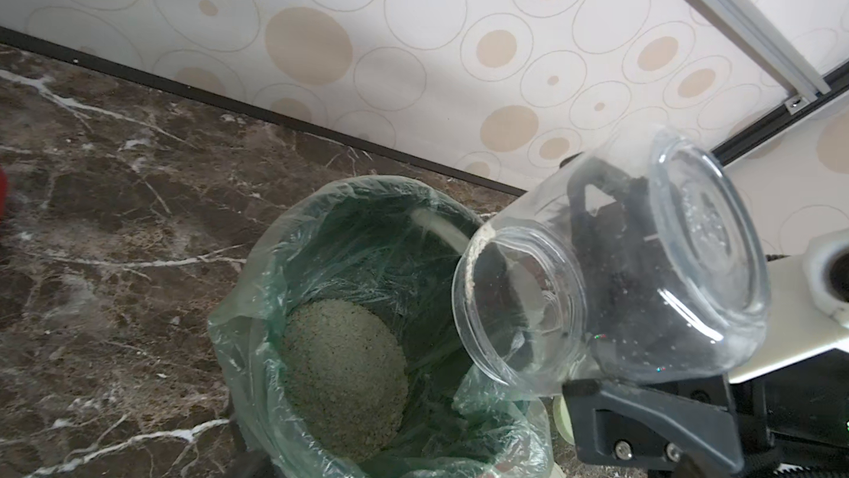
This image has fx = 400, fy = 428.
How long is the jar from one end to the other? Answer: 11.8 cm
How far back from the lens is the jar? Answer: 11.7 cm
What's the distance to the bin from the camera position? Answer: 20.7 cm
